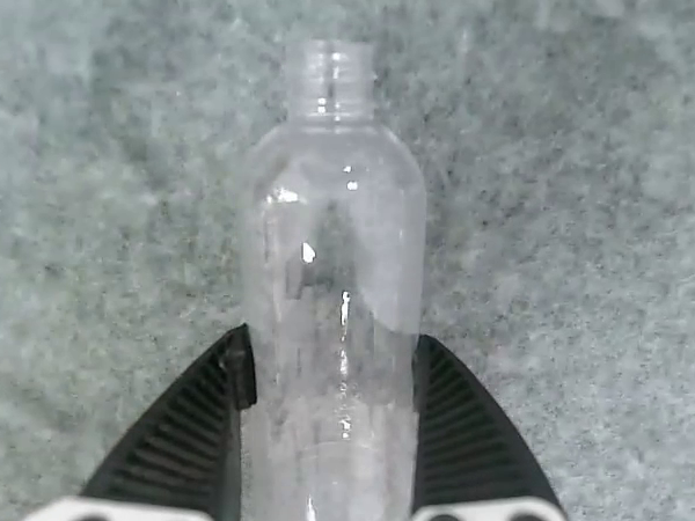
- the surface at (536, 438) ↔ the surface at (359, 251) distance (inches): 3.2
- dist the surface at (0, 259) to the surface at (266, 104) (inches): 3.0
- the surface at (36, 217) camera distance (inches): 5.1
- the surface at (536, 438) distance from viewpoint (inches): 6.0
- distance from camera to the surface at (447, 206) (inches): 5.2
